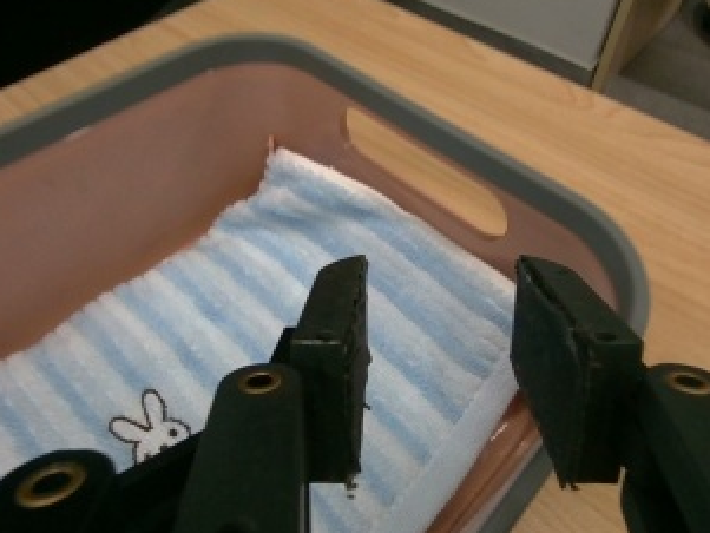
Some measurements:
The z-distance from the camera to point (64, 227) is 20.8 cm.
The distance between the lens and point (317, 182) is 22.1 cm.
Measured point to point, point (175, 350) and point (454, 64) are 26.9 cm apart.
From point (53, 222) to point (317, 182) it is 10.2 cm.
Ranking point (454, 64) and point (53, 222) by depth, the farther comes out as point (454, 64).
